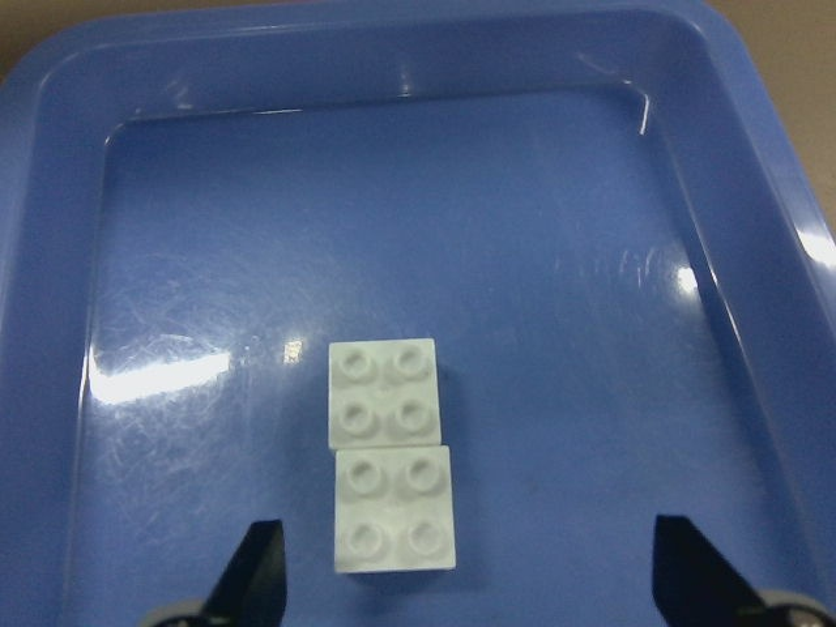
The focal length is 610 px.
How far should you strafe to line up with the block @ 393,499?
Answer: 1.9 cm to the left
